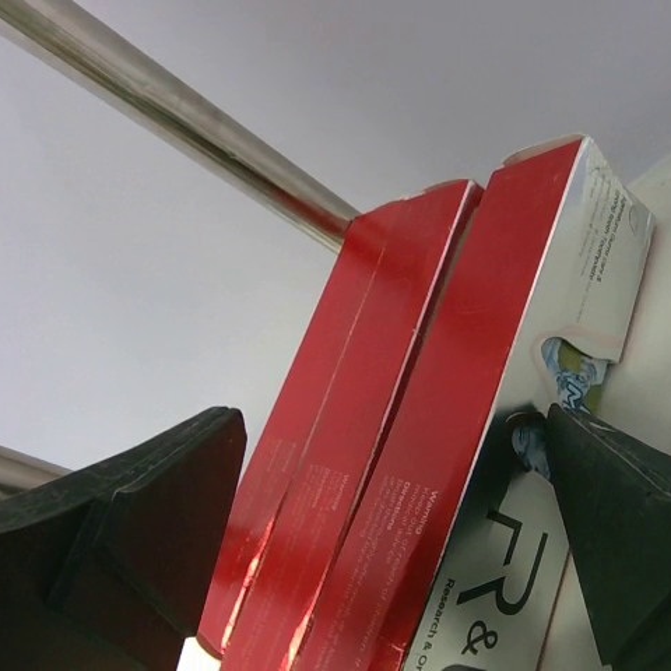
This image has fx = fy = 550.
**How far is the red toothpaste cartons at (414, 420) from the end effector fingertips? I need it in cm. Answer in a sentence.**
Right now, the red toothpaste cartons at (414, 420) is 1.6 cm from the gripper tips.

